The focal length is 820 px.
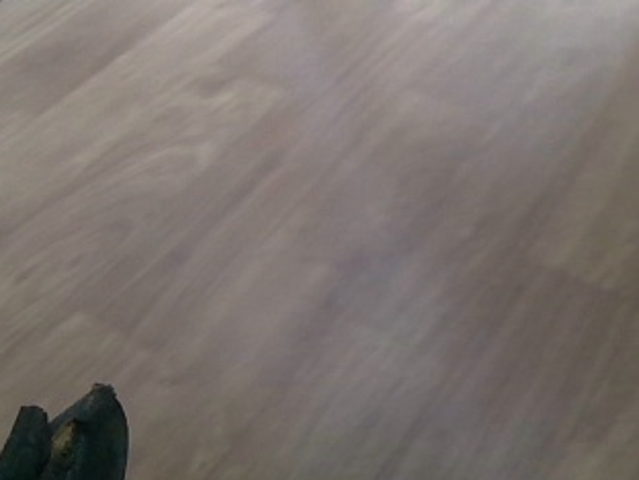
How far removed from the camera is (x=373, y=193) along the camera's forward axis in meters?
0.762

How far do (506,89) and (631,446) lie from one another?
1.384 feet

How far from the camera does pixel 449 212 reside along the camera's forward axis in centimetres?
73.8

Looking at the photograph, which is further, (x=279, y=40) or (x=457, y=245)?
(x=279, y=40)

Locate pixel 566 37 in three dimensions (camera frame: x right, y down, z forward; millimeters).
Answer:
(280, -229, 909)

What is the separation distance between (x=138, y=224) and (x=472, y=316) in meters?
0.320

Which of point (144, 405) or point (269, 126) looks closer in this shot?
point (144, 405)

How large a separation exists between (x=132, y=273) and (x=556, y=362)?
365mm

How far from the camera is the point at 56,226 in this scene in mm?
777

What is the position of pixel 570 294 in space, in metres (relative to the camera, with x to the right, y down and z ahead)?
(0.207, 0.045, 0.661)

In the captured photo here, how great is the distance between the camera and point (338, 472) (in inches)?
22.69

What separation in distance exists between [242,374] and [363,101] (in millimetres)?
352

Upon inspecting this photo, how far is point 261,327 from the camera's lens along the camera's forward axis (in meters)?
0.668

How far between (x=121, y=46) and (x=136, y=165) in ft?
0.759

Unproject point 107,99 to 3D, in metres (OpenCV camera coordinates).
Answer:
(-0.232, -0.155, 0.918)

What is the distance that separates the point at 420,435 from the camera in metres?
0.588

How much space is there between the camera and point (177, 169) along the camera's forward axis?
81.8 cm

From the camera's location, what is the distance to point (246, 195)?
2.559 feet

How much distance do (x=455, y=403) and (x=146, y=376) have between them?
0.239 m

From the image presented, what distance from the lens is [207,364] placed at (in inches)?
25.53
